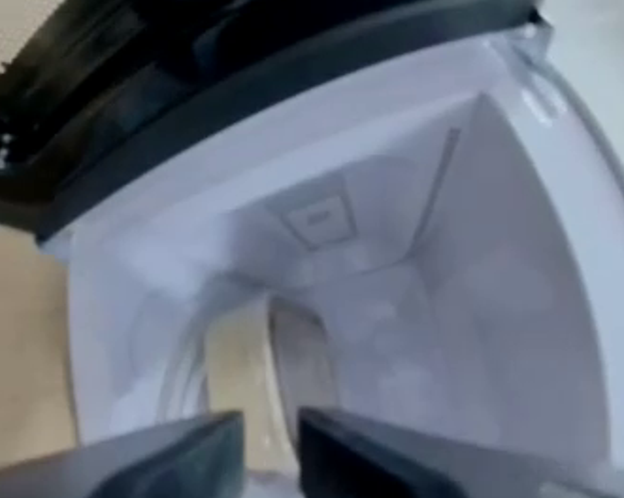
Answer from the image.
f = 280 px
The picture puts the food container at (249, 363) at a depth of 139 mm.
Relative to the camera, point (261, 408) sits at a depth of 130 mm.
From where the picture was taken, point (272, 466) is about 123 mm away.
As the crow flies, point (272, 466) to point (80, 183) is 163 mm.
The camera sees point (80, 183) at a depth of 91 mm.
